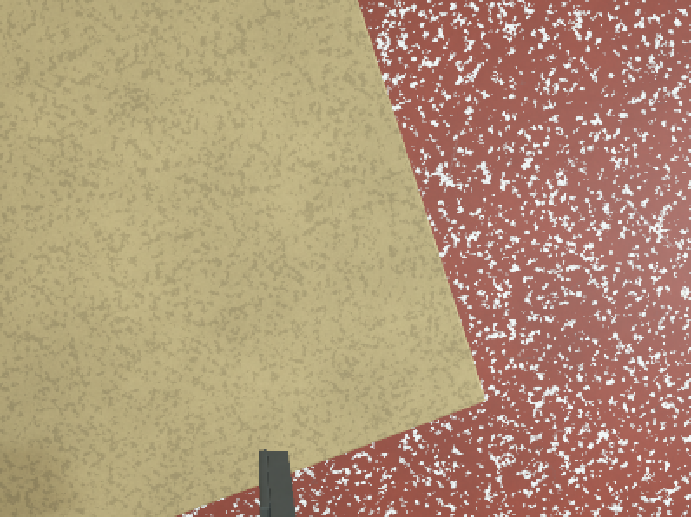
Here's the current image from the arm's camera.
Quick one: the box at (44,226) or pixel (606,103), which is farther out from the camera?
Pixel (606,103)
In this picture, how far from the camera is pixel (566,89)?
24.5 cm
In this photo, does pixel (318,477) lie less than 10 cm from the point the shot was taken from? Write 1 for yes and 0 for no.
0
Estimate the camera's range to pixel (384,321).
18.9 cm
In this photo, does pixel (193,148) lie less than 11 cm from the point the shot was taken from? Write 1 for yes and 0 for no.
0
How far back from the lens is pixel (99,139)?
17.1 cm
